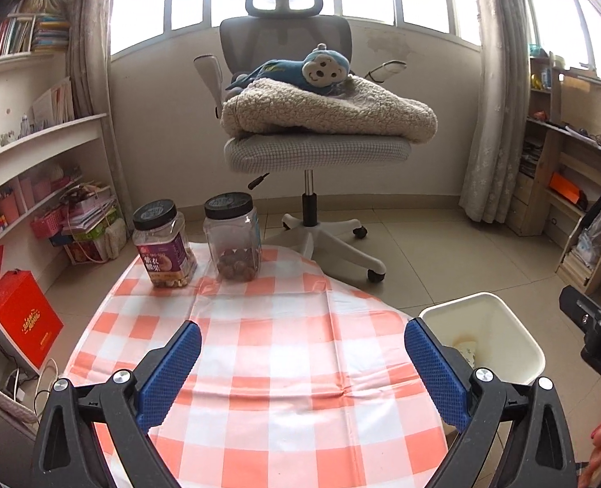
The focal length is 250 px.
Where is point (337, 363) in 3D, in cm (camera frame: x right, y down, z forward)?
(5.3, 17.1, 33.2)

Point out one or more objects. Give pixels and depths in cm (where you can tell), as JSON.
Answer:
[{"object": "white bin", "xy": [525, 342]}, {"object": "paper cup", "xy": [466, 348], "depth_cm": 44.7}]

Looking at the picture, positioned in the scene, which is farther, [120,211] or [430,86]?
[120,211]

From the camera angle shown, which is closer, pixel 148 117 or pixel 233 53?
pixel 233 53

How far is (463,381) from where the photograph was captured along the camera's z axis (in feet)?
0.200

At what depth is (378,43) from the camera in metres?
0.938

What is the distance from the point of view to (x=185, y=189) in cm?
126.8

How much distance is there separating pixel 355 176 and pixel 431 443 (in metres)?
1.275

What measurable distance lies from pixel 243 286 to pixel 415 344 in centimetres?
42.3

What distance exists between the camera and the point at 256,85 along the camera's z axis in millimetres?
509

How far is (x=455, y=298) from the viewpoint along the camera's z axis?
770mm

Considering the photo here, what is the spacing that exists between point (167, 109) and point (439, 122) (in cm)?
146.0

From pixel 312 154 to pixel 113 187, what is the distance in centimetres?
121.4

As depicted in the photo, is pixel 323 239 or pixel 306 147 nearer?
pixel 306 147

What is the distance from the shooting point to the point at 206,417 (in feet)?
0.849

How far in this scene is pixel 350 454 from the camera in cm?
21.5

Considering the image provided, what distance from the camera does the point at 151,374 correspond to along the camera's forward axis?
0.067 meters

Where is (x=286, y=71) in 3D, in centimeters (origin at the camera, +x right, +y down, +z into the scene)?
(-3.5, -44.0, 53.5)
